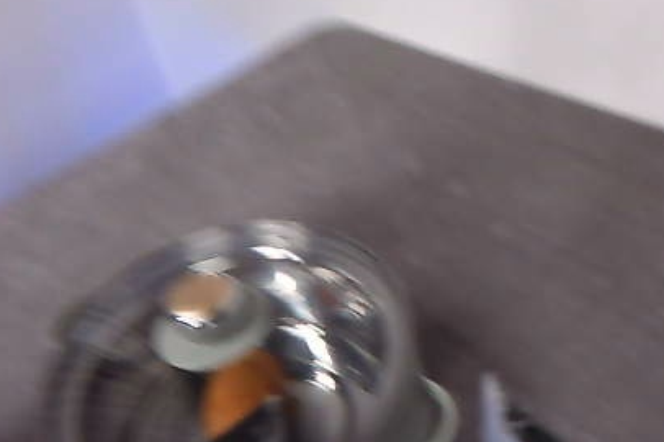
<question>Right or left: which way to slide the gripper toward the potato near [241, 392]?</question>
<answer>Left</answer>
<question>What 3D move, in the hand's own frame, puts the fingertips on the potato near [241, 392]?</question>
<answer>Left 9.6 cm / down 17.8 cm / forward 31.4 cm</answer>
